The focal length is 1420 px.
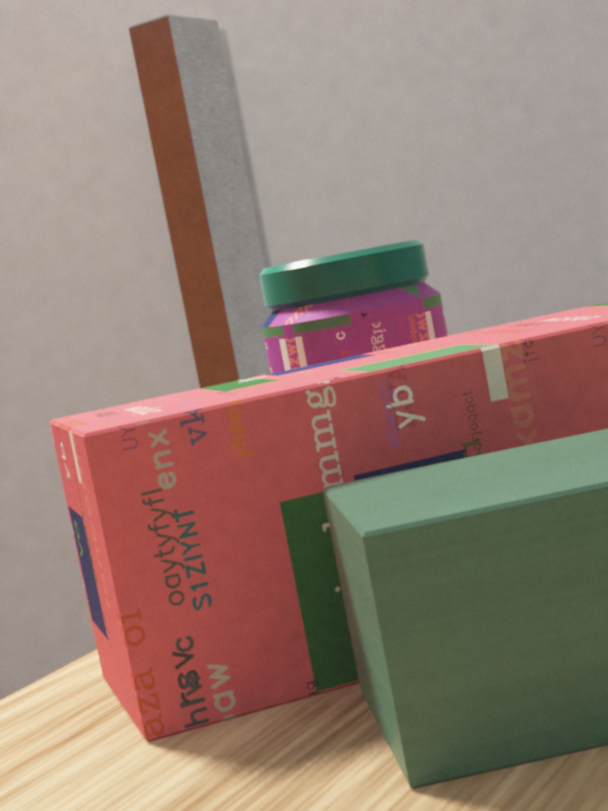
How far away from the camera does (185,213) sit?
2650 millimetres

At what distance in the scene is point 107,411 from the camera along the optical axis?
37.2cm

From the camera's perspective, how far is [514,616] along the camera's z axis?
264 millimetres

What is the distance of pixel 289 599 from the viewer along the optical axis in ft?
1.090

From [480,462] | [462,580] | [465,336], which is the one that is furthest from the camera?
[465,336]

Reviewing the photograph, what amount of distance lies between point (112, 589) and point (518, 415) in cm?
10.7

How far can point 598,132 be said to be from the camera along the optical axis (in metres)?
2.997

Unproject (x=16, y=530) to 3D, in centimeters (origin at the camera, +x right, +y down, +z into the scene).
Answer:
(-57.0, 24.7, 281.2)

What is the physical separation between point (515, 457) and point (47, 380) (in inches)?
100.60

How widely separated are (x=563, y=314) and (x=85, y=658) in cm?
17.1

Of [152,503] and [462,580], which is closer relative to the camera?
[462,580]

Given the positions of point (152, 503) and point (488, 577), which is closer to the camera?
point (488, 577)

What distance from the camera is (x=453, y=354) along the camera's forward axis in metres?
0.342

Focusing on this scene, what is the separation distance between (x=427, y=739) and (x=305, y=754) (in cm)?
4.0

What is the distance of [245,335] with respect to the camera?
8.836 feet

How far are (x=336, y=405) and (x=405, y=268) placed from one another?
156 mm

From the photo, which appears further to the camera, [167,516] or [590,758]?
[167,516]

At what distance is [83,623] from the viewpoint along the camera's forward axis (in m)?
2.848

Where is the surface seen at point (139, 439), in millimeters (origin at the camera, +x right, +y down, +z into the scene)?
(-37, 8, 321)

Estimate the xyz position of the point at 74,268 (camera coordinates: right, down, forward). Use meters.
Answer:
(-0.453, -0.271, 2.805)

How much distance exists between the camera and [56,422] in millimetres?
370

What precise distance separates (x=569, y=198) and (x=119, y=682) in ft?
9.044

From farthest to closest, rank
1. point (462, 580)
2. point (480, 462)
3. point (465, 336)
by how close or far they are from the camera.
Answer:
point (465, 336) > point (480, 462) > point (462, 580)
